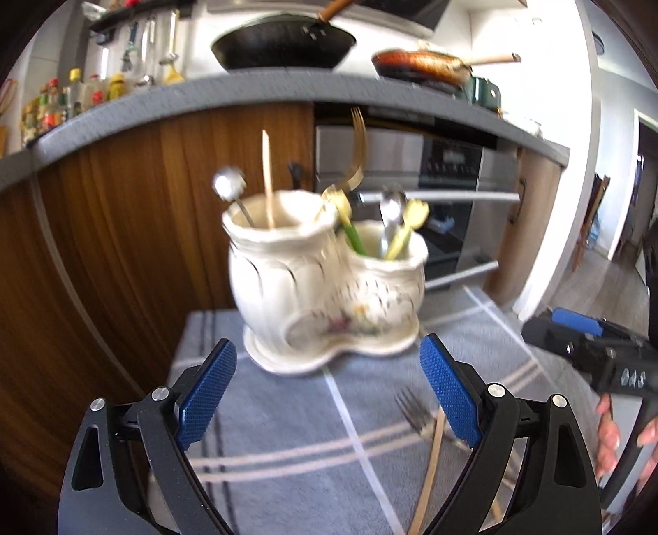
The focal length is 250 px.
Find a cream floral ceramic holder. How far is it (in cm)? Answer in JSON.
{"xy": [311, 299], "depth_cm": 17.7}
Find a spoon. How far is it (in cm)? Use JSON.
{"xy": [229, 182], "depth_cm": 18.4}
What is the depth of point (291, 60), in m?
0.40
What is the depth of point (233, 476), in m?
0.14
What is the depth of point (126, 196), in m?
0.26
